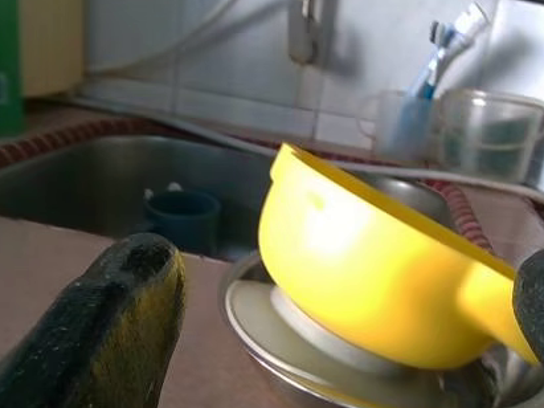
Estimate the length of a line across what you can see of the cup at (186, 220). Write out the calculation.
Real size ≈ 7.6 cm
Endpoints: (145, 215), (217, 225)
Apparent size = sqrt((217 - 145)^2 + (225 - 215)^2) = 73 px
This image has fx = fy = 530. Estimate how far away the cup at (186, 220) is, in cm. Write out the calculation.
Depth = focal length * real size / apparent size = 530 * 7.6 / 73 = 55.2 cm
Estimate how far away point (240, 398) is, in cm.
21.0
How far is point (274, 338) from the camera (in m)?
0.19
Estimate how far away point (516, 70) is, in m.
0.66
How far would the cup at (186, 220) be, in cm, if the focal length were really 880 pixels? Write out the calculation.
Depth = focal length * real size / apparent size = 880 * 7.6 / 73 = 91.6 cm
